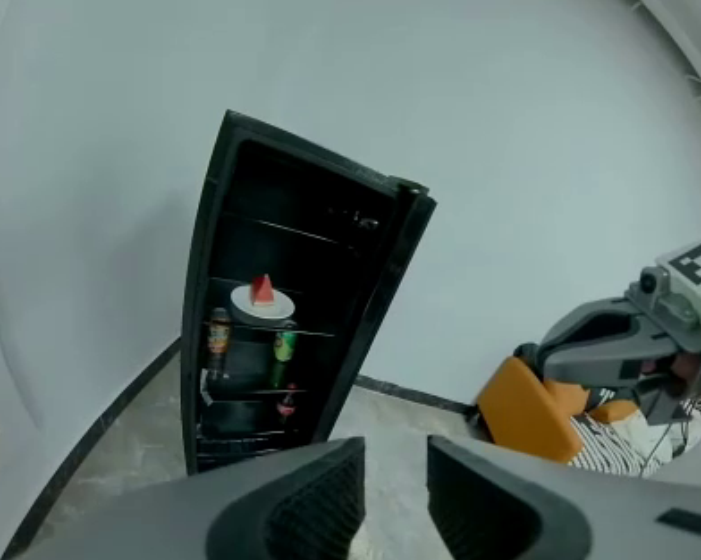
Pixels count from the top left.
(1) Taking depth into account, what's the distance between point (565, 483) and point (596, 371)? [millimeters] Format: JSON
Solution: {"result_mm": 145}
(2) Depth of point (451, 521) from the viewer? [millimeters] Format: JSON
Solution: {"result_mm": 75}
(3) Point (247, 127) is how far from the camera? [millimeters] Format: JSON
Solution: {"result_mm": 394}
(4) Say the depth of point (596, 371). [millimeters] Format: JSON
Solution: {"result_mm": 135}
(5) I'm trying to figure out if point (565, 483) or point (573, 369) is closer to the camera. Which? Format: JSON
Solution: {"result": "point (565, 483)"}
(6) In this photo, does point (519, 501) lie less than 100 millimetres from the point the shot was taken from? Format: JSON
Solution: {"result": true}
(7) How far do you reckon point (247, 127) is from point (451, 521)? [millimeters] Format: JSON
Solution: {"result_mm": 499}
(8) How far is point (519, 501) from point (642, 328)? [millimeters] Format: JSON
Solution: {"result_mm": 209}
